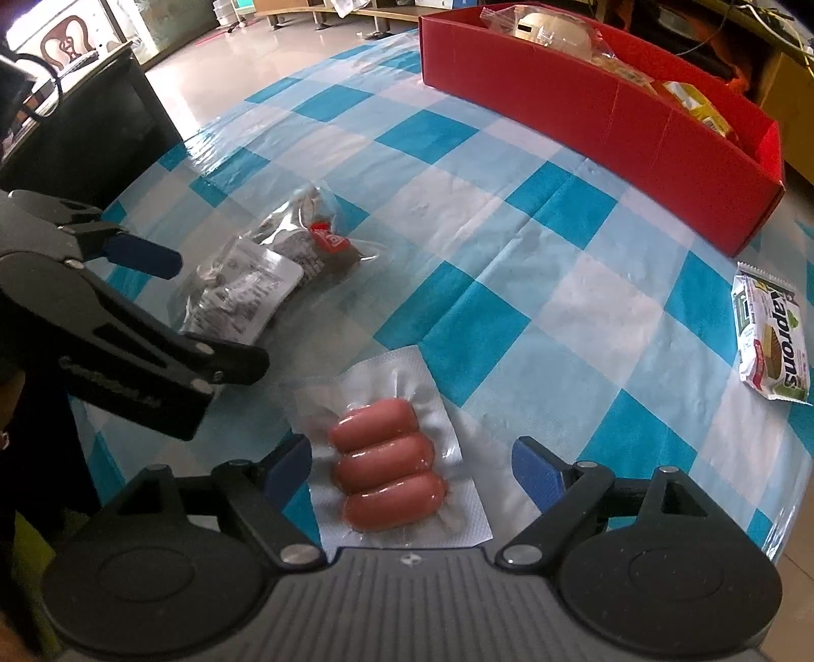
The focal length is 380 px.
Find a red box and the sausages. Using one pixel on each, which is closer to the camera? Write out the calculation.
Red box: at (611, 117), depth ≈ 17.9 cm
Sausages: at (387, 459), depth ≈ 15.0 cm
Comparison: 15.0 < 17.9
Closer: sausages
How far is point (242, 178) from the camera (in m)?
0.25
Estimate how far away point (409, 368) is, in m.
0.17
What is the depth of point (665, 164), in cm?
17.2
